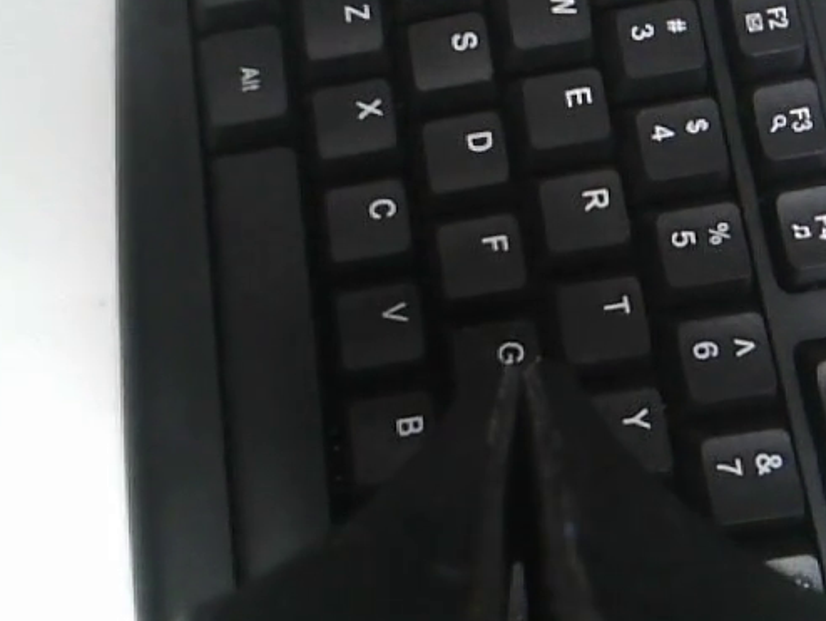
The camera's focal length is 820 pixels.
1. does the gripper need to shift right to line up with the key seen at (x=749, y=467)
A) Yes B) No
A
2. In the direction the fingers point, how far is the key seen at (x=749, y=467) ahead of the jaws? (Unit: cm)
0.9 centimetres
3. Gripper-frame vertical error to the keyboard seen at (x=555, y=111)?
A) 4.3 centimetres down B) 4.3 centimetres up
B
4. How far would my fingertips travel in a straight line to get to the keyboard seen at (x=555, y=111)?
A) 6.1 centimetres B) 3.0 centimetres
A
